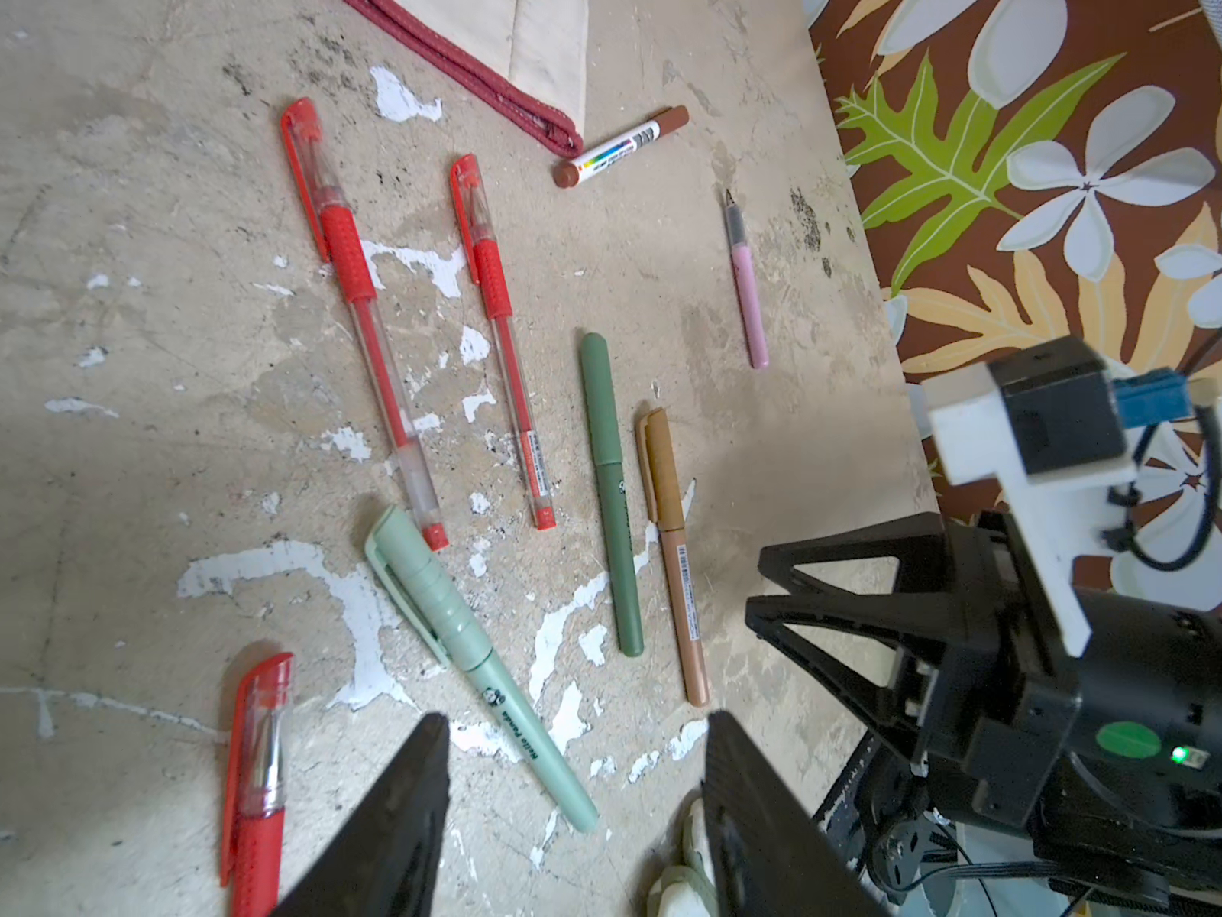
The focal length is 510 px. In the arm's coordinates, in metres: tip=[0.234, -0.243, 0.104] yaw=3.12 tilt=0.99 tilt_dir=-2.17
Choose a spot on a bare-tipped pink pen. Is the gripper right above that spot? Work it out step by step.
Bare-tipped pink pen: at (746, 288)
Where the gripper would land: (385, 700)
Offset right in the picture: about 0.214 m
Offset up in the picture: about 0.224 m
Picture right, in the arm's axes = (cos(yaw), sin(yaw)) = (cos(3.12), sin(3.12)) = (-1.000, 0.022)
Picture up, in the arm's axes = (-sin(yaw), cos(yaw)) = (-0.022, -1.000)
Move = offset right * picture right + offset up * picture up = 0.214 * (-1.000, 0.022) + 0.224 * (-0.022, -1.000) = (-0.219, -0.219) m
Target = tip + move = (0.234, -0.243) + (-0.219, -0.219) = (0.015, -0.462) m
Distance to move = sqrt((-0.219)^2 + (-0.219)^2) = 0.310 m
Lined up (within 0.02 m)? 0.310 >= 0.02, so no
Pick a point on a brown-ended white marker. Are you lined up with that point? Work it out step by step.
Brown-ended white marker: at (604, 154)
Where the gripper would land: (385, 700)
Offset right in the picture: about 0.081 m
Offset up in the picture: about 0.240 m
Picture right, in the arm's axes = (cos(yaw), sin(yaw)) = (cos(3.12), sin(3.12)) = (-1.000, 0.022)
Picture up, in the arm's axes = (-sin(yaw), cos(yaw)) = (-0.022, -1.000)
Move = offset right * picture right + offset up * picture up = 0.081 * (-1.000, 0.022) + 0.240 * (-0.022, -1.000) = (-0.086, -0.238) m
Target = tip + move = (0.234, -0.243) + (-0.086, -0.238) = (0.148, -0.481) m
Distance to move = sqrt((-0.086)^2 + (-0.238)^2) = 0.253 m
Lined up (within 0.02 m)? 0.253 >= 0.02, so no
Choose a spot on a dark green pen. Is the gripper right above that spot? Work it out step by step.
Dark green pen: at (593, 345)
Where the gripper would land: (385, 700)
Offset right in the picture: about 0.075 m
Offset up in the picture: about 0.136 m
Picture right, in the arm's axes = (cos(yaw), sin(yaw)) = (cos(3.12), sin(3.12)) = (-1.000, 0.022)
Picture up, in the arm's axes = (-sin(yaw), cos(yaw)) = (-0.022, -1.000)
Move = offset right * picture right + offset up * picture up = 0.075 * (-1.000, 0.022) + 0.136 * (-0.022, -1.000) = (-0.078, -0.134) m
Target = tip + move = (0.234, -0.243) + (-0.078, -0.134) = (0.156, -0.377) m
Distance to move = sqrt((-0.078)^2 + (-0.134)^2) = 0.155 m
Lined up (within 0.02 m)? 0.155 >= 0.02, so no
